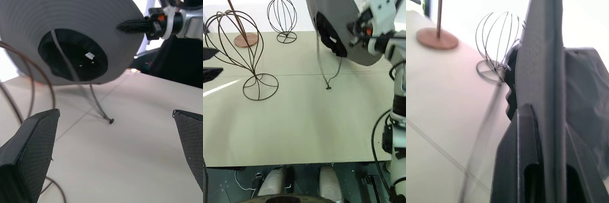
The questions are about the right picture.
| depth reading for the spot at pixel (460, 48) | 0.677 m. |
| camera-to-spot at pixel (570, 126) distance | 0.072 m. |
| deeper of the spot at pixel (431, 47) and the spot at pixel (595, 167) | The spot at pixel (431, 47). |
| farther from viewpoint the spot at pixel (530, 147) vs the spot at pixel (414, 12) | The spot at pixel (414, 12). |
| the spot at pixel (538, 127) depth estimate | 0.072 m. |
